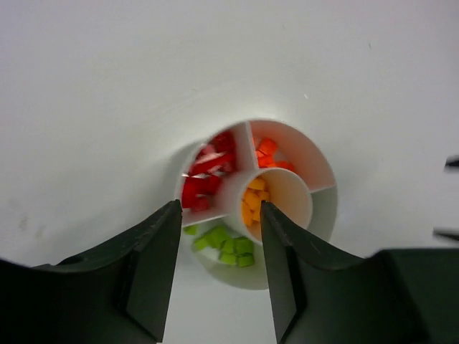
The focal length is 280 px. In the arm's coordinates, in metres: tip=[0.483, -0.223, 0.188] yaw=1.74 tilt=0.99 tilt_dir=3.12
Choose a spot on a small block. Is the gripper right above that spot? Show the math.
Small block: pixel (228, 258)
Going straight down, the gripper lands at: (190, 203)
Error right in the image ≈ 0.042 m
Error up in the image ≈ -0.058 m
Image right, in the arm's axes = (cos(yaw), sin(yaw)) = (cos(1.74), sin(1.74)) = (-0.168, 0.986)
Image up, in the arm's axes = (-sin(yaw), cos(yaw)) = (-0.986, -0.168)
Move = error right · image right + error up · image up = 0.042 · (-0.168, 0.986) + (-0.058) · (-0.986, -0.168) = (0.050, 0.051) m
Target = tip + move = (0.483, -0.223) + (0.050, 0.051) = (0.533, -0.172) m
Distance to move = √(0.050² + 0.051²) = 0.071 m
Lined up (within 0.02 m)? 0.071 ≥ 0.02, so no
